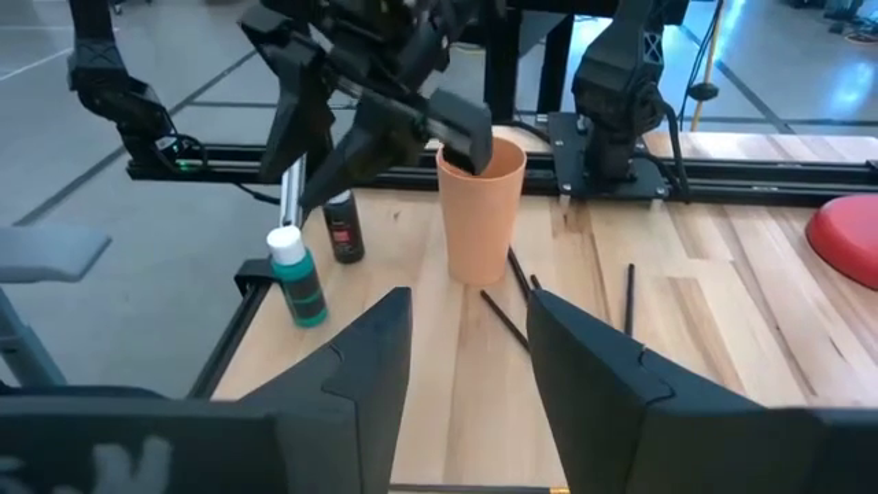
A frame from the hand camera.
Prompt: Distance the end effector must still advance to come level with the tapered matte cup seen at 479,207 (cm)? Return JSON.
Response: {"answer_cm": 26.2}

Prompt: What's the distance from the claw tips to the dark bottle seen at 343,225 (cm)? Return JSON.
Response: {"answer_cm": 34.5}

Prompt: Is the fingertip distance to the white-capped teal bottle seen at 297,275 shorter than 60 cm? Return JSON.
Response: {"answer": true}

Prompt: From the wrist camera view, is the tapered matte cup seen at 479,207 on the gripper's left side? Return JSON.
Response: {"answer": false}

